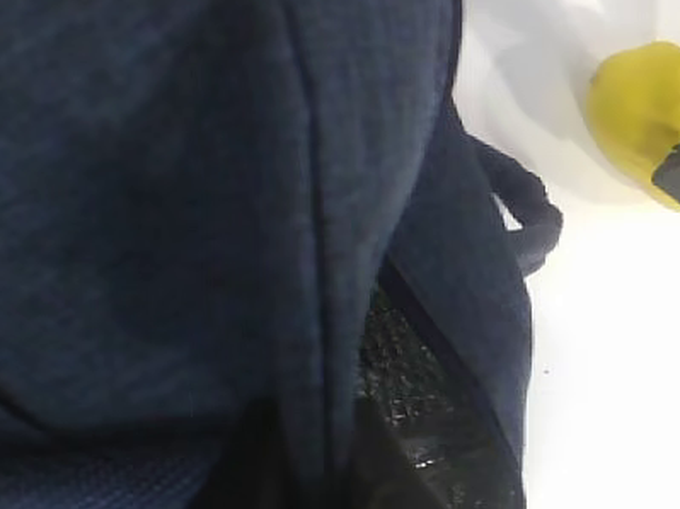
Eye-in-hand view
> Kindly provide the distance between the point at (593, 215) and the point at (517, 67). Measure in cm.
6.7 cm
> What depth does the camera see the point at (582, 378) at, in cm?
34.8 cm
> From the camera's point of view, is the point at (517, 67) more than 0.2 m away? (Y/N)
Y
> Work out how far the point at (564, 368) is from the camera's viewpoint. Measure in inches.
13.6 in
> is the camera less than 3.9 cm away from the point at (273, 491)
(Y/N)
N
